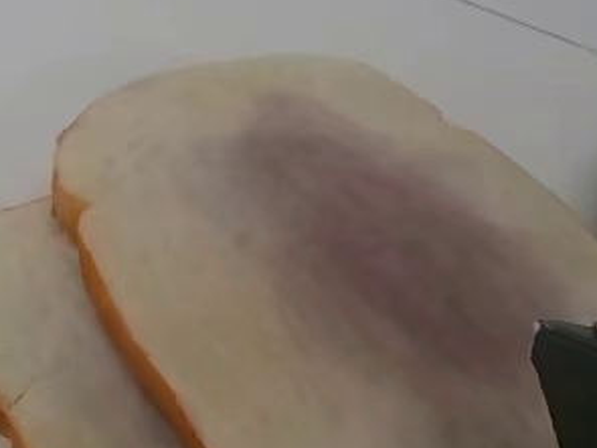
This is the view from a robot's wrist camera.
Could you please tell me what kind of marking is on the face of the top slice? A blurry purplish smear
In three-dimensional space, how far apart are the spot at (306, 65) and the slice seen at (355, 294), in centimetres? Approximately 7.2 centimeters.
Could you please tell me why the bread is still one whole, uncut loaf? The bread isn't a whole loaf; it has been cut into slices.
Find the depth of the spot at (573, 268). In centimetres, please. About 17.4 centimeters.
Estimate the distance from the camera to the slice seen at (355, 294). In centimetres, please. It's roughly 15.1 centimeters from the lens.
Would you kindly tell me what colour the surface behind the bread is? The surface behind the bread is a pale greyish white.
